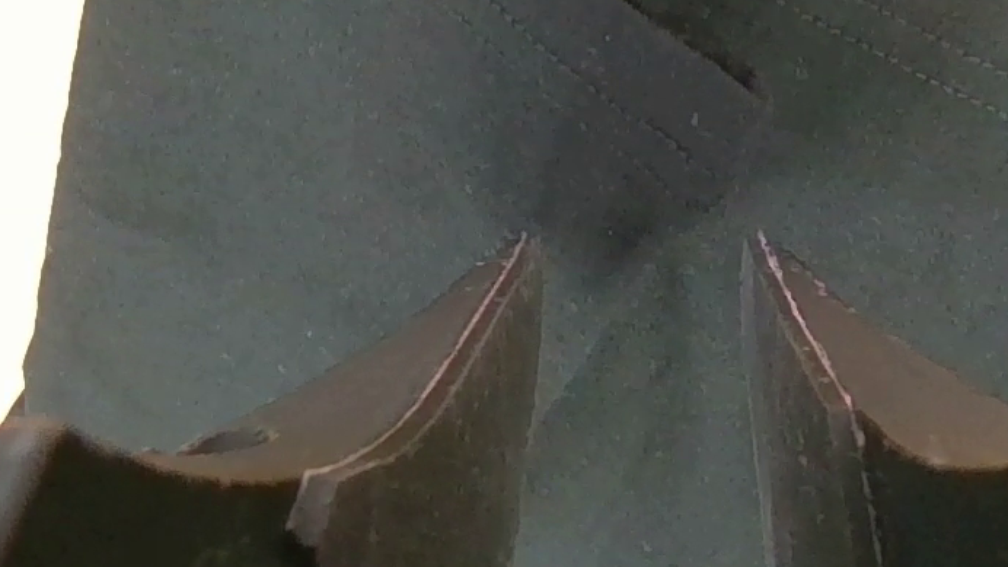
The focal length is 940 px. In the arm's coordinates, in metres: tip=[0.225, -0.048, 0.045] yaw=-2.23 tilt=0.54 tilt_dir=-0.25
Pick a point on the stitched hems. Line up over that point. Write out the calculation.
Stitched hems: pixel (949, 102)
Where the gripper would land: (671, 192)
Gap right in the image ~ 0.047 m
Gap up in the image ~ 0.018 m
Image right, in the arm's axes = (cos(yaw), sin(yaw)) = (cos(-2.23), sin(-2.23)) = (-0.612, -0.790)
Image up, in the arm's axes = (-sin(yaw), cos(yaw)) = (0.790, -0.612)
Move = gap right * image right + gap up * image up = 0.047 * (-0.612, -0.790) + 0.018 * (0.790, -0.612) = (-0.015, -0.048) m
New position = tip + move = (0.225, -0.048) + (-0.015, -0.048) = (0.210, -0.096) m
Distance to move = sqrt((-0.015)**2 + (-0.048)**2) = 0.050 m
Lined up to begin with (within 0.02 m)? 0.050 >= 0.02, so no
